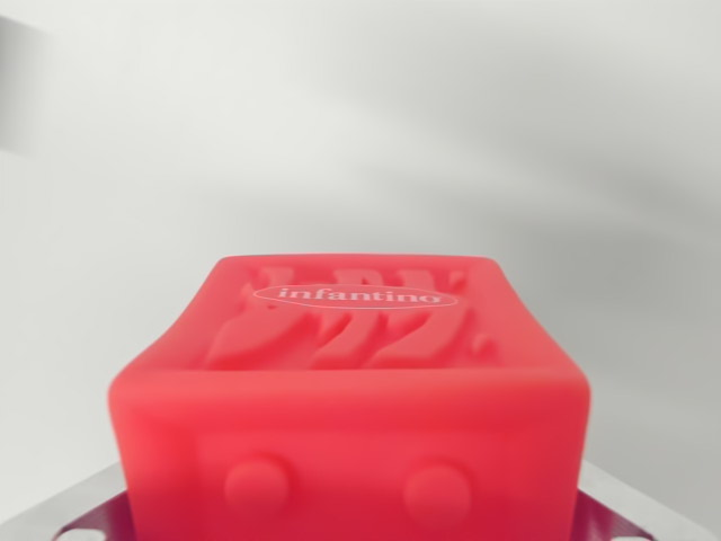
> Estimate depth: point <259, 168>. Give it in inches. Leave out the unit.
10.2
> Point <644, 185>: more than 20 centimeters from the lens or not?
yes
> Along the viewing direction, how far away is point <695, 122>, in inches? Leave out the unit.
10.0
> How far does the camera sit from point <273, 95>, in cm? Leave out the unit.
25.1
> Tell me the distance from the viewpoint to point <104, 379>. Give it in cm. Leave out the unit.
28.9
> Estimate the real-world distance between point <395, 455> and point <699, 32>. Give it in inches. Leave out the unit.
9.9
